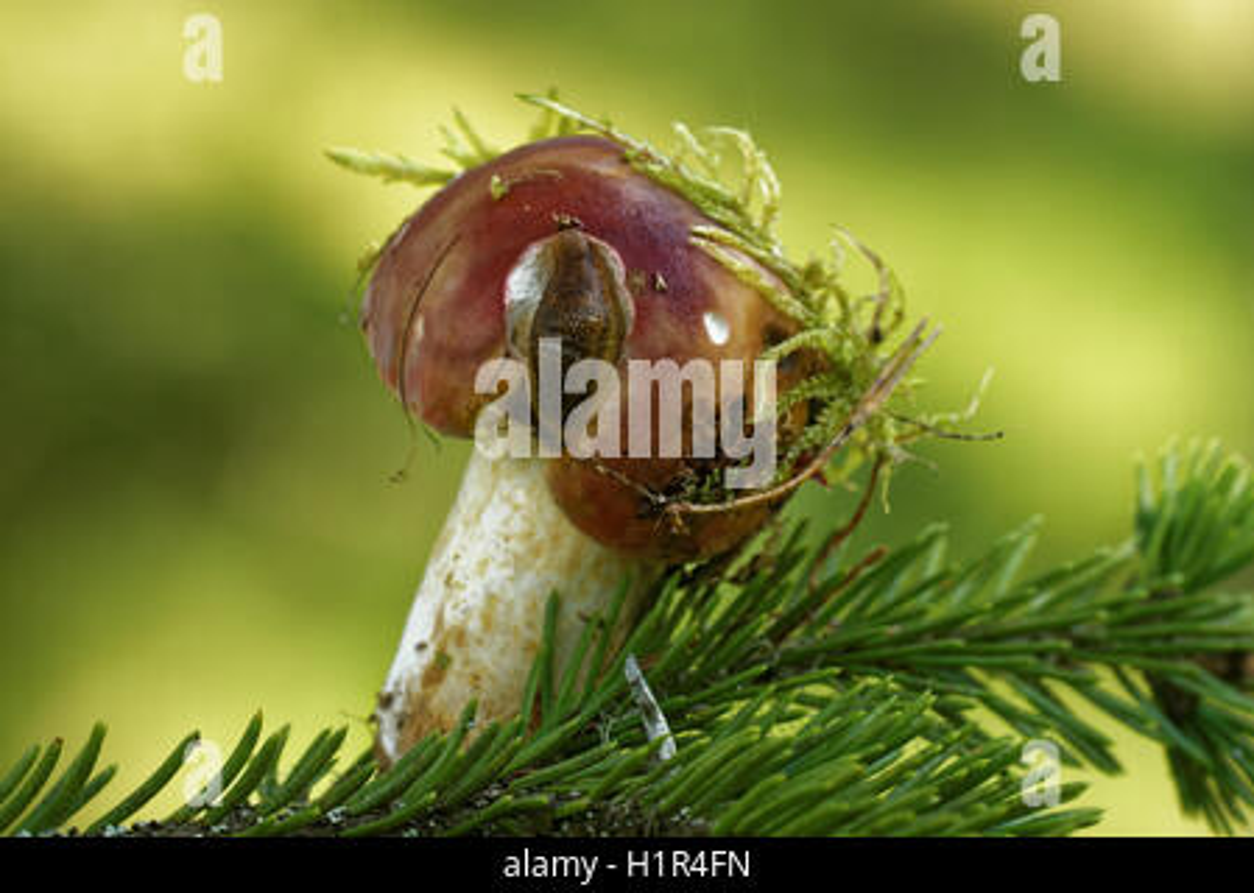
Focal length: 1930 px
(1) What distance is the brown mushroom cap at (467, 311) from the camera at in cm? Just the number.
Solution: 24.4
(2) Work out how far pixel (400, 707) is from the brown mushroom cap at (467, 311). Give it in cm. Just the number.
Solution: 5.6
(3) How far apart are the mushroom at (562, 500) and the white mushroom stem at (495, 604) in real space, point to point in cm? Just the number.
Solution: 1.8
